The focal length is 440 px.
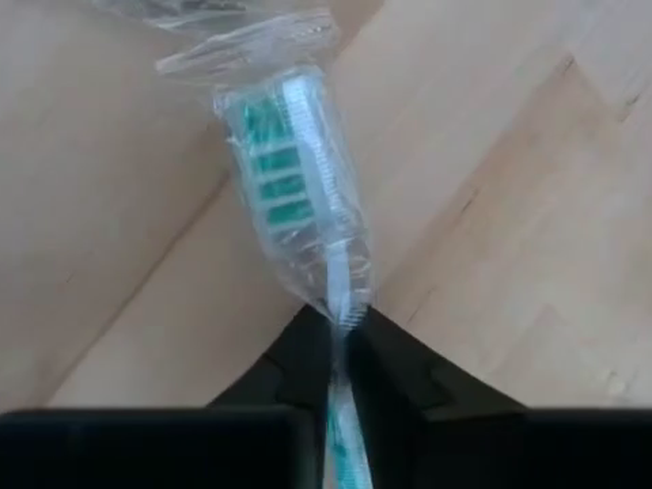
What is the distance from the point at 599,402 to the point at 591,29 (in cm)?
10.5

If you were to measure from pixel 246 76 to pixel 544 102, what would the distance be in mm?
75

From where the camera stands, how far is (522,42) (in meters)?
0.109

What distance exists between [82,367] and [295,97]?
0.236 feet

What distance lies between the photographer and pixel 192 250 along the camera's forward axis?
93mm

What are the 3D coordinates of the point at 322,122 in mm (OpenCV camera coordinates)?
(-1, -25, 92)

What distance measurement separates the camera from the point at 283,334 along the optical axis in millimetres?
85

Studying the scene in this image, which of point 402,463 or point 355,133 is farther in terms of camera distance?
point 355,133

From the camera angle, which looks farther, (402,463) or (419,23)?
(419,23)

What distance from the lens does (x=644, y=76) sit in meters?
0.122

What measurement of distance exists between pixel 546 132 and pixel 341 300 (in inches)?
2.72

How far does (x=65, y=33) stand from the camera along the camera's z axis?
0.080 meters

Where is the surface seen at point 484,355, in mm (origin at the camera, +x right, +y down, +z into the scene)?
(42, 30, 120)

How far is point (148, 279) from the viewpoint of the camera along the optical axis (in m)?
0.091

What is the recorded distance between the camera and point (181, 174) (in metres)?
0.090

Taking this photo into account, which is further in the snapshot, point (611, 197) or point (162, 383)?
point (611, 197)

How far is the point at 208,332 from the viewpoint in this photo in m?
0.096
